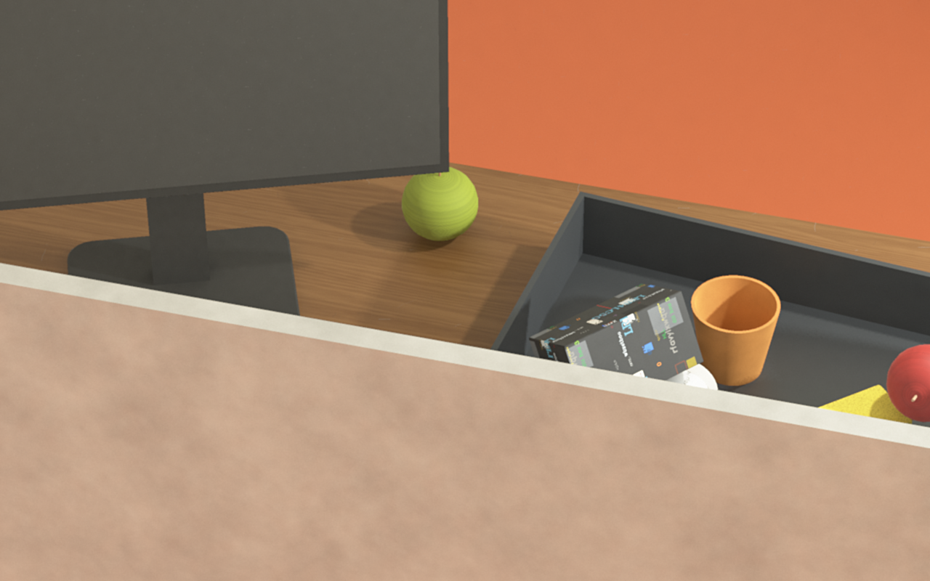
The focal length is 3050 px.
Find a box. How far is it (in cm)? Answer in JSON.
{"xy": [626, 335], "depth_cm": 273.4}
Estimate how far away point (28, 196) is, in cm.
287.7
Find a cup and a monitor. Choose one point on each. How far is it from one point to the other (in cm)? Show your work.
Cup: at (734, 327), depth ≈ 290.6 cm
Monitor: at (213, 121), depth ≈ 285.0 cm
Gap across the image ≈ 52.8 cm
Depth gap = 290.6 - 285.0 = 5.6 cm
Distance = √(gap across the image² + depth gap²) = √(52.8² + 5.6²) = 53.1 cm
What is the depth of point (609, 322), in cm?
273.1
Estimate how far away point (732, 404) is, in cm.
207.2
